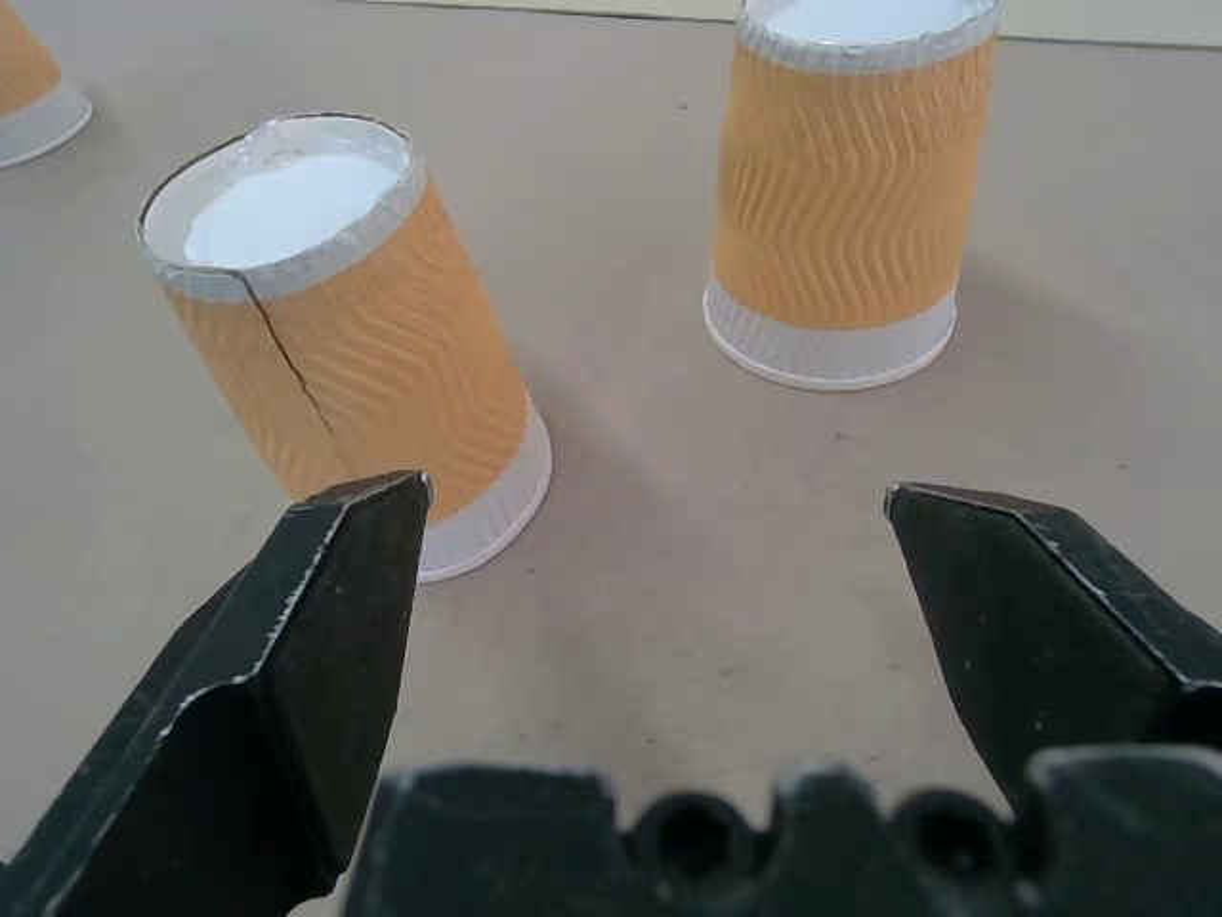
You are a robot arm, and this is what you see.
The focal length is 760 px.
Need the cup located at (302, 247)'s length. Answer in mm. Number only. 106
The cup located at (302, 247) width in mm? Number only. 57
What's the depth of the cup located at (302, 247) in this frame in mm? Number only. 130
